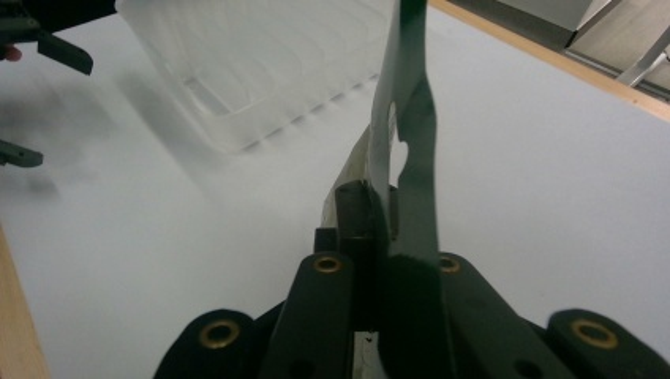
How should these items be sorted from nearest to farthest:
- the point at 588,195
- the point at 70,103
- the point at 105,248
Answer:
1. the point at 105,248
2. the point at 588,195
3. the point at 70,103

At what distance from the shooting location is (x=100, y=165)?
294mm

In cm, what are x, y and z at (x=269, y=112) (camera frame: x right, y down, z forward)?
(-5.3, -6.2, 28.1)

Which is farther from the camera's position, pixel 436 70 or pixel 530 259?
pixel 436 70

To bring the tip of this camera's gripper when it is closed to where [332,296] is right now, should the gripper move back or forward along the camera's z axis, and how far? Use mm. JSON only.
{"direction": "back", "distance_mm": 48}

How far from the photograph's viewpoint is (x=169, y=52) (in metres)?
0.327

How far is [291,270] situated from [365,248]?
0.167 m

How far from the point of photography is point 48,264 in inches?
9.56

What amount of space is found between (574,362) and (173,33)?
370mm

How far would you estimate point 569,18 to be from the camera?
1.400m

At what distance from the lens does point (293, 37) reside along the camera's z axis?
39.4 centimetres

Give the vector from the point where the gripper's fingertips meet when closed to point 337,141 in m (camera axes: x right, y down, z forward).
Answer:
(-0.006, -0.049, 0.196)

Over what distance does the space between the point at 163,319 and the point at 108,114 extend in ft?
0.717

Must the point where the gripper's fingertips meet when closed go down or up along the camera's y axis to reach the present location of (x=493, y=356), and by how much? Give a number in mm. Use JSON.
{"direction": "down", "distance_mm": 18}

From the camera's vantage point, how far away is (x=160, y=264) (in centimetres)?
24.3

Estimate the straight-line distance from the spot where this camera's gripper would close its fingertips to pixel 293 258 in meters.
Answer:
0.145

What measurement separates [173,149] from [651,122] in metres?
0.442

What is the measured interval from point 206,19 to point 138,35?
0.299 feet

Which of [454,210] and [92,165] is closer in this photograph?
[454,210]

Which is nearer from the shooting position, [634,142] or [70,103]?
[634,142]

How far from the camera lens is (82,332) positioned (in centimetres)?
21.7

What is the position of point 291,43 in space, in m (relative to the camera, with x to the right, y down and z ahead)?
(-0.049, -0.165, 0.388)

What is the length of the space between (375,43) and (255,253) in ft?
0.702

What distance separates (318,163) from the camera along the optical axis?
294 mm

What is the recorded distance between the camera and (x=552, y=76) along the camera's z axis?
36.2 centimetres

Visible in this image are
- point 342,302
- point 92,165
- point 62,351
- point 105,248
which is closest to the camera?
point 342,302

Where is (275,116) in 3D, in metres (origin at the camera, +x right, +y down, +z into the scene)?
(-0.050, -0.062, 0.291)
